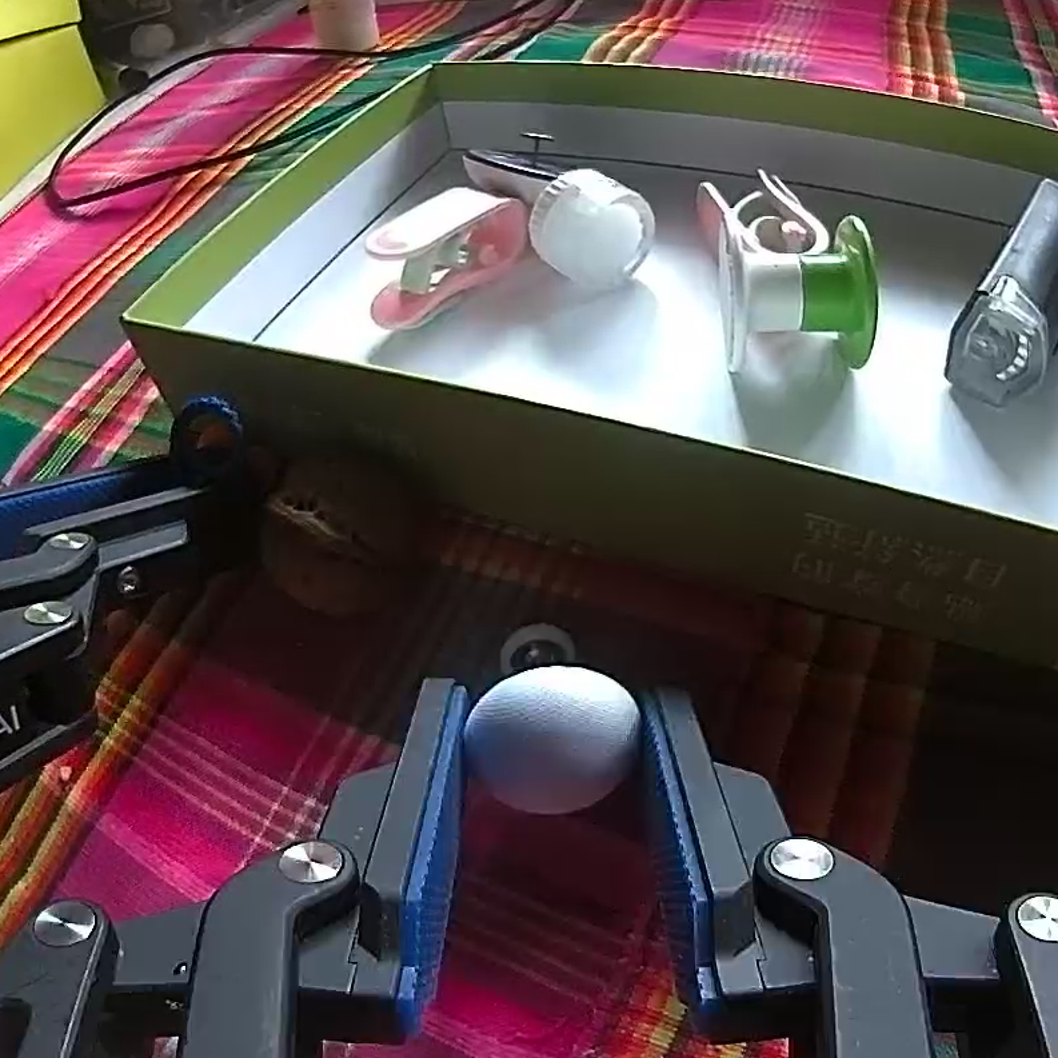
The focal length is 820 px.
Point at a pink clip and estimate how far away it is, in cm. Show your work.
Location: (450, 244)
Edges: (417, 205), (465, 291)
Size in the image = sqrt((465 - 417)^2 + (291 - 205)^2) = 98 px
True size ≈ 2.5 cm
Depth = focal length * true size / size in the image = 820 * 2.5 / 98 = 20.9 cm
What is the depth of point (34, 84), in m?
0.368
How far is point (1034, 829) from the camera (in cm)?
10.6
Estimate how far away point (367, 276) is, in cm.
22.2
